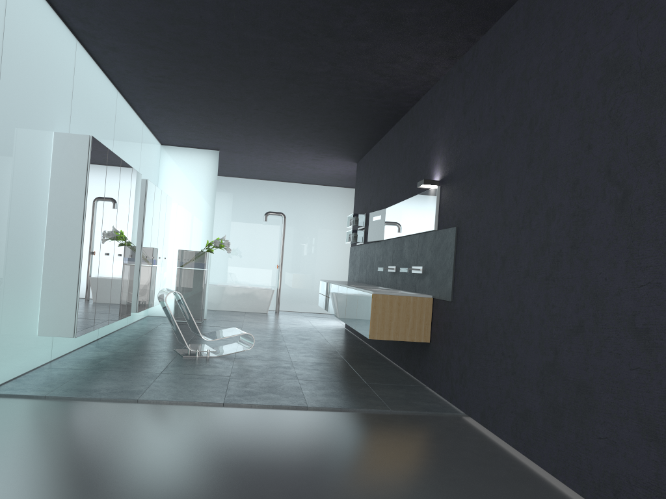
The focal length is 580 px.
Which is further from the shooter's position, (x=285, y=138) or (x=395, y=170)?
(x=285, y=138)

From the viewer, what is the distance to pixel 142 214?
9509 mm

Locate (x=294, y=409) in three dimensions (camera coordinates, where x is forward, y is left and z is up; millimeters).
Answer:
(5376, 355, -1371)

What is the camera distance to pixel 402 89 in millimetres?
7724

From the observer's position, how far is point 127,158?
9.65m

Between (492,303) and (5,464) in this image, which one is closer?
(5,464)

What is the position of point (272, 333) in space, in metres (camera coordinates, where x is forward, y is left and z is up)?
(11.06, 1.17, -1.37)

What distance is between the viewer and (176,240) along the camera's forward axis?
12.7 m

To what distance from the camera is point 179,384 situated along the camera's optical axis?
19.5ft

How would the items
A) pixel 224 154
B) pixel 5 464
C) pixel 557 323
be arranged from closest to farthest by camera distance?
1. pixel 5 464
2. pixel 557 323
3. pixel 224 154

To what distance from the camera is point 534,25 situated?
4723 mm

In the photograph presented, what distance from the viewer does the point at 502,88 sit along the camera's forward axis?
17.3 feet

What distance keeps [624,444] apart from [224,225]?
14.4 metres

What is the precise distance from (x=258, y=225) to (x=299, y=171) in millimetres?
2625

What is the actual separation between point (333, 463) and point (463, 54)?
4.64 metres

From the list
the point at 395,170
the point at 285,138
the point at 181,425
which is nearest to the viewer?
the point at 181,425

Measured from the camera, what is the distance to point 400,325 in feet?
22.2

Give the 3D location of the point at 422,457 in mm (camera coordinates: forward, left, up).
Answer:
(4204, -652, -1428)

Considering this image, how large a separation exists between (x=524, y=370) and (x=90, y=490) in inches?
123

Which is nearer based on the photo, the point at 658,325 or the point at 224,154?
the point at 658,325

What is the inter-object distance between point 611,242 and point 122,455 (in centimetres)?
337

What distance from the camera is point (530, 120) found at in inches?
184

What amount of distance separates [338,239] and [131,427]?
42.3 ft
